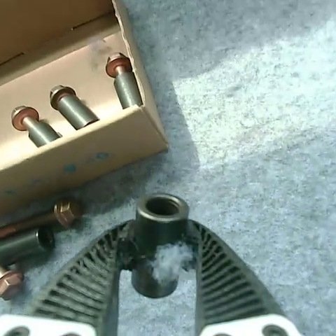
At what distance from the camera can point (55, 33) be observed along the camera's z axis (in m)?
0.28

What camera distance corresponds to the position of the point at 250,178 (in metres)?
0.19

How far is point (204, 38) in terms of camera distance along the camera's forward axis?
0.785 feet

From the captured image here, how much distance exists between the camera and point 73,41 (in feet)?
0.91

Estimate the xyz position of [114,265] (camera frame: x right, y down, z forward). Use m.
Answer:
(-0.017, 0.030, 0.098)

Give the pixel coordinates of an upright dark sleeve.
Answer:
(161, 210)

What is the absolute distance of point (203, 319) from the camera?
7.9 cm

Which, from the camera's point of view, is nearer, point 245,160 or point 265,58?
point 245,160

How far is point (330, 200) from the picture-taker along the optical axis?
0.17 metres

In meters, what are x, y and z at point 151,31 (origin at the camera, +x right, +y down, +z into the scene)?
(-0.013, -0.111, 0.258)

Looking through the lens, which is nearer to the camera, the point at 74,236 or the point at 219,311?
the point at 219,311

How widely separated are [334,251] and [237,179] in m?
0.07

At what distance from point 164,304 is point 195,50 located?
177mm

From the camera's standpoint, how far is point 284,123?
0.20 meters

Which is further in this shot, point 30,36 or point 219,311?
point 30,36

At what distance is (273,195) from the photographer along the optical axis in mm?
184

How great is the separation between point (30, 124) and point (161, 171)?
10.7 cm

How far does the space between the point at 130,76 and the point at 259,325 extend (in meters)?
0.19
